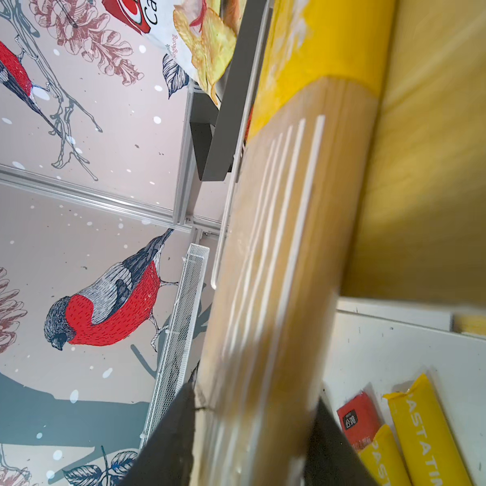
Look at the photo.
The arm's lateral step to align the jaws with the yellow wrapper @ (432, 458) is 23.5 cm to the right.
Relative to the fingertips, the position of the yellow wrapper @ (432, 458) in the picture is lower.
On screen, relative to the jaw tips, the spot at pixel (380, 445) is lower.
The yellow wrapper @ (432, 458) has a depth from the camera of 34.0 cm.
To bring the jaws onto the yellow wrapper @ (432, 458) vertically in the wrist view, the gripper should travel 29.5 cm down.
